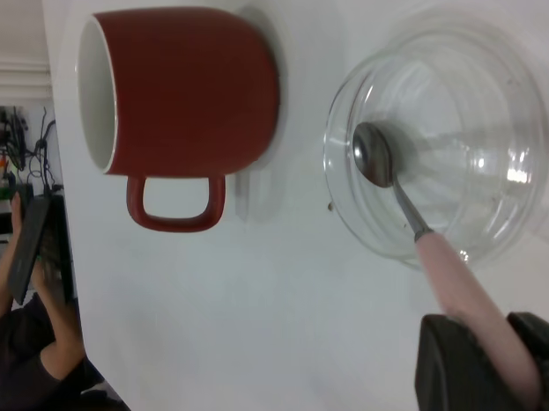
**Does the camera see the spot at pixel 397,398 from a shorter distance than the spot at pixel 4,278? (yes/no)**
Yes

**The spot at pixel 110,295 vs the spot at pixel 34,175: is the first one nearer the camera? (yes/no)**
Yes

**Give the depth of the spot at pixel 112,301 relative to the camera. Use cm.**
65.2

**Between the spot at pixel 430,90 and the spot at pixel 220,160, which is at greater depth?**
spot at pixel 220,160

